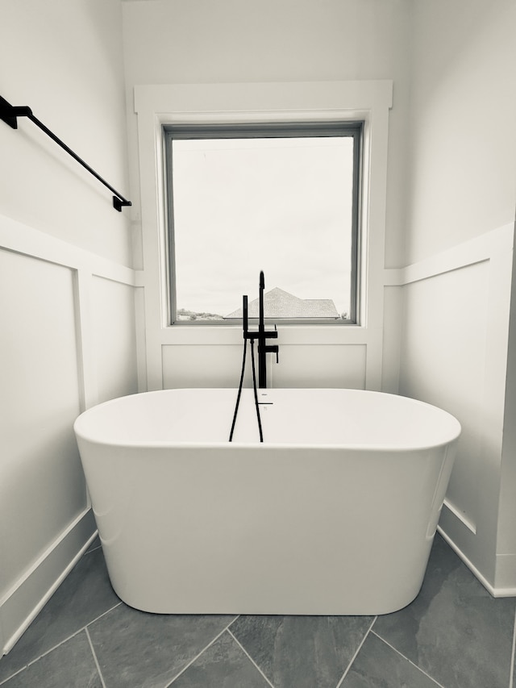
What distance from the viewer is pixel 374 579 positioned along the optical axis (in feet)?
3.01

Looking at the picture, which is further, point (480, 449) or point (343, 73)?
point (343, 73)

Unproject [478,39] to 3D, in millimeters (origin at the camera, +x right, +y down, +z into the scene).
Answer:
(745, -1029, 1096)

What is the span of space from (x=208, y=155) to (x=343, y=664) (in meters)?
2.17

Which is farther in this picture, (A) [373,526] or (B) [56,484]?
(B) [56,484]

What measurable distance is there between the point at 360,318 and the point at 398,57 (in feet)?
4.16

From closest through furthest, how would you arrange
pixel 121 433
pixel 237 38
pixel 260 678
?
pixel 260 678 < pixel 121 433 < pixel 237 38

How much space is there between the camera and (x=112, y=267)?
1461 millimetres

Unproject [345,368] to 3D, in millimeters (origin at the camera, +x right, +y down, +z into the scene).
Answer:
(464, 128, 1720)

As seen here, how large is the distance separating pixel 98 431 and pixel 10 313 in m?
0.48

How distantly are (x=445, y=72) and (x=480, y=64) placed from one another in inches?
9.7

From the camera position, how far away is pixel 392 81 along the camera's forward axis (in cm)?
157

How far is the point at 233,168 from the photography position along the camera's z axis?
6.00ft

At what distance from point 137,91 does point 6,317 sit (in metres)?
1.37

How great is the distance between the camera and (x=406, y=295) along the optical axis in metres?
1.65

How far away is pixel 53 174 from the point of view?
109 centimetres

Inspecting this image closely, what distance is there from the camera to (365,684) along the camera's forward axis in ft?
2.50

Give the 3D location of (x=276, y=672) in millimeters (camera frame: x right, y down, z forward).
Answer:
(44, 797, 789)

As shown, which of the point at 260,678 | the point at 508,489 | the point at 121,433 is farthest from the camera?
the point at 121,433

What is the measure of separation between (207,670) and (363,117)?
225 centimetres

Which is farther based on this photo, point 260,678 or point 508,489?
point 508,489

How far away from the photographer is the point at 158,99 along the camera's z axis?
160 centimetres

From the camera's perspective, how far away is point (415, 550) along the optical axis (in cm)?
91
